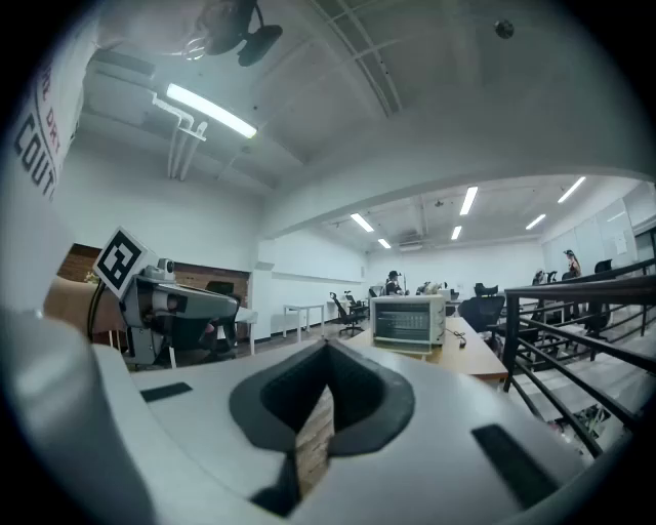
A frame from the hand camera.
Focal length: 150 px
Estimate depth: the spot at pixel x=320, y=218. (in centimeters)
234.1 cm.
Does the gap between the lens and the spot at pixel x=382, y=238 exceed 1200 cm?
No.
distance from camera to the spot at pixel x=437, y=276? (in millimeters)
5470 mm.
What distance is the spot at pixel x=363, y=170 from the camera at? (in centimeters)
188.1 cm.
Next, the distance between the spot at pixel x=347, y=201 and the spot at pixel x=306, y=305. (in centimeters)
271.2 cm.
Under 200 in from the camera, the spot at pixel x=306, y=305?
Yes.
